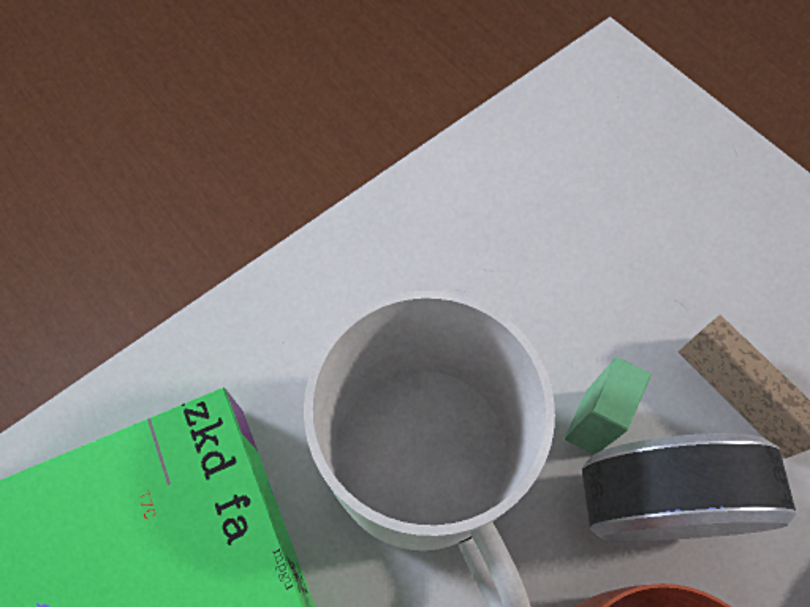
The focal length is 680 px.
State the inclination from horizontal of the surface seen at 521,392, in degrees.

About 89 degrees.

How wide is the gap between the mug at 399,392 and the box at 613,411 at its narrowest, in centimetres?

About 2.7 cm.

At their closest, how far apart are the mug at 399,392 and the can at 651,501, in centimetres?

About 2.6 cm.

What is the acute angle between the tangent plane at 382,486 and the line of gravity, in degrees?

About 90 degrees.

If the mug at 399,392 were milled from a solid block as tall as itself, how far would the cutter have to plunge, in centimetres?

About 9.0 cm.

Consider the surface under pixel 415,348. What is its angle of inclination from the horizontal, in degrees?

About 89 degrees.

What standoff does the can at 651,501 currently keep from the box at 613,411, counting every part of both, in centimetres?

About 0.8 cm.

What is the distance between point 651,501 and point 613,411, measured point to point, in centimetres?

About 4.6 cm.

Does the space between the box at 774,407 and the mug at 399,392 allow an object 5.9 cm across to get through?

Yes.

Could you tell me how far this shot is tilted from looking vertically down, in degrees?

About 24 degrees.

